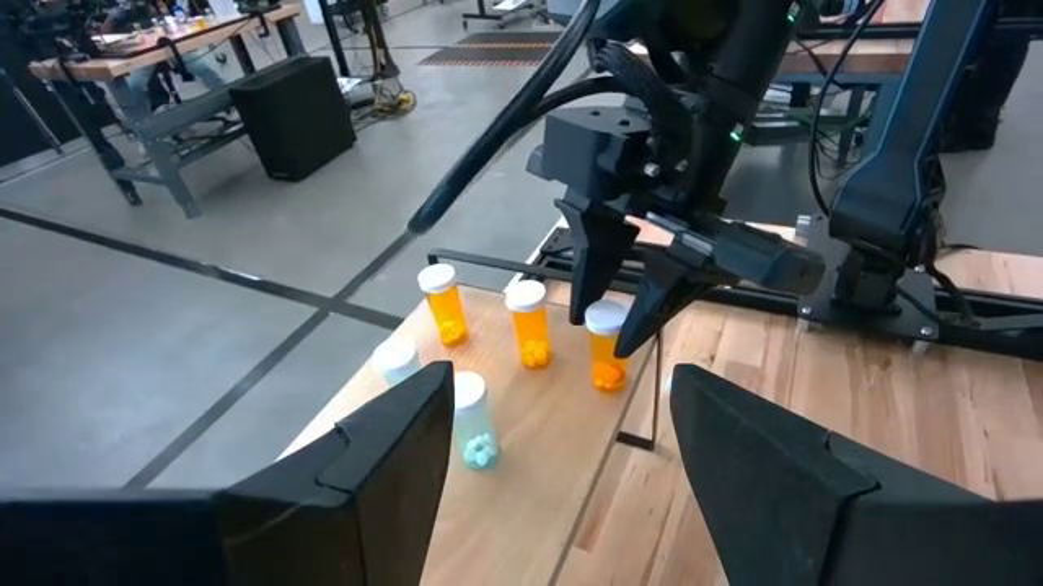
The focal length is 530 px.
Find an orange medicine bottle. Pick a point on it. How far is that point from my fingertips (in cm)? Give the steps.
Where the fingertips would meet: pixel (573, 389), depth ≈ 11.0 cm
Orange medicine bottle: pixel (435, 279), depth ≈ 37.3 cm
Ahead = object depth − fingertip depth = 37.3 − 11.0 = 26.3 cm
Right of the fingertips ≈ -7.3 cm
Down from the fingertips ≈ -3.2 cm
Total distance = √(ahead² + right² + down²) = √(26.3² + (-7.3)² + (-3.2)²) = 27.5 cm
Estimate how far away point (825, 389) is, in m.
0.50
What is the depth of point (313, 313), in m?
2.15
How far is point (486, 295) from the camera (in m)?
0.44
